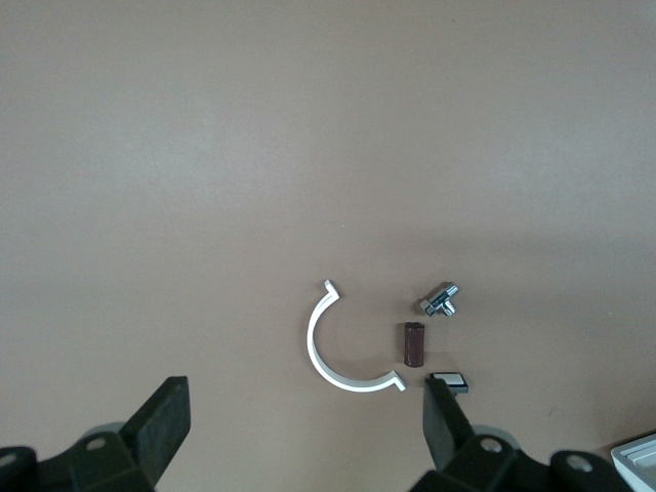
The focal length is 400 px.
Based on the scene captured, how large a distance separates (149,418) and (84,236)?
22.05 inches

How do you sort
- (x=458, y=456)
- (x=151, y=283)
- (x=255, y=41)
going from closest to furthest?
(x=458, y=456)
(x=255, y=41)
(x=151, y=283)

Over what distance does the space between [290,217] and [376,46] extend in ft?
0.872

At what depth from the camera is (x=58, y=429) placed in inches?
24.61

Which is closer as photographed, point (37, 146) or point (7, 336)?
point (37, 146)

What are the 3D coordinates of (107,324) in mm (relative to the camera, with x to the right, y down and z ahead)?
(-342, 113, 601)

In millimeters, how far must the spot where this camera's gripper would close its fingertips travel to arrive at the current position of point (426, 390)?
56

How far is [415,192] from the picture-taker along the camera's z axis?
574 millimetres

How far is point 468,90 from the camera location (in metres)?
0.554

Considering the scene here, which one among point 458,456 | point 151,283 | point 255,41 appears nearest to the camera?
point 458,456

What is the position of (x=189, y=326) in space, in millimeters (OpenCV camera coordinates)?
(-216, 116, 602)

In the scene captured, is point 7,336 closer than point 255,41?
No

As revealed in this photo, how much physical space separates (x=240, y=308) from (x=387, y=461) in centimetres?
34.2

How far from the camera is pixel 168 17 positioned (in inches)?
21.22

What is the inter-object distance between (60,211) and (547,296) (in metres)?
0.734

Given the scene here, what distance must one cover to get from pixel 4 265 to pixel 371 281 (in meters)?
0.548

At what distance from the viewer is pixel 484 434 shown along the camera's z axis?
0.364 ft

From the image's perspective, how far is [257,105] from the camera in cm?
55.6

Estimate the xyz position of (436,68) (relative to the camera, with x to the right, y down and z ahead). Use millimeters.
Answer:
(146, -254, 550)

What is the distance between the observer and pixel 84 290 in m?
0.593

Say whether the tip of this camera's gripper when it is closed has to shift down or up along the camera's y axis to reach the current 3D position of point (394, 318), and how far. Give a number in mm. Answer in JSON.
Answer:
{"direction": "down", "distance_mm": 40}

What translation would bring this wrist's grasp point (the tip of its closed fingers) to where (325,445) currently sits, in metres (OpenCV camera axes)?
(0.001, 0.248, 0.466)

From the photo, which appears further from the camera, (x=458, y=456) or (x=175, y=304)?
(x=175, y=304)

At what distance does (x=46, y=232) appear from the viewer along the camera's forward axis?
58.1cm

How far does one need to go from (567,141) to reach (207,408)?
2.201 ft

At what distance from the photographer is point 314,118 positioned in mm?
559

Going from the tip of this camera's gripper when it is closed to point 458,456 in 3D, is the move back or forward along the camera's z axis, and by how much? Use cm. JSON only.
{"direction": "back", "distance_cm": 5.8}
